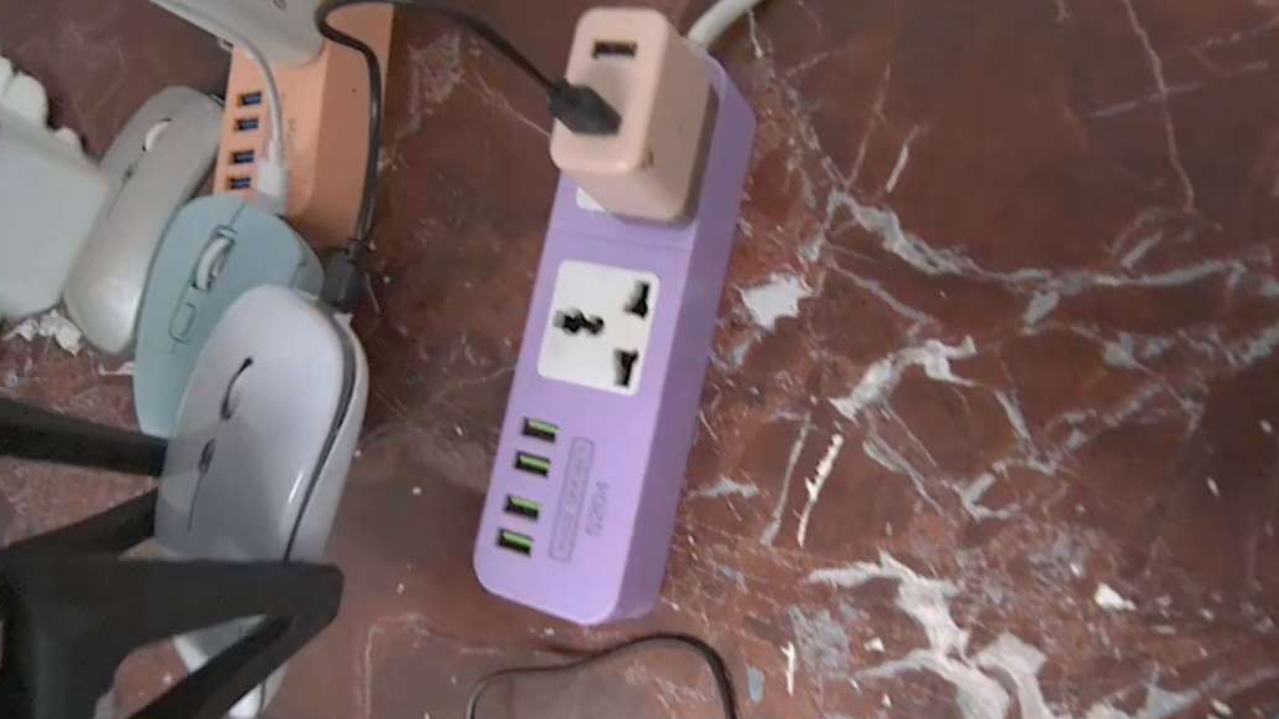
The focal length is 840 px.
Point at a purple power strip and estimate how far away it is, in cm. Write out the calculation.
Pixel: (594, 448)
Edge pixels: (528, 315), (710, 356)
Size in the image = sqrt((710 - 528)^2 + (356 - 315)^2) = 187 px
Physical size ≈ 5.7 cm
Depth = focal length * physical size / size in the image = 840 * 5.7 / 187 = 25.6 cm
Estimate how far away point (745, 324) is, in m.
0.264
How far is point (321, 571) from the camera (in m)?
0.212
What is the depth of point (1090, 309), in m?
0.229
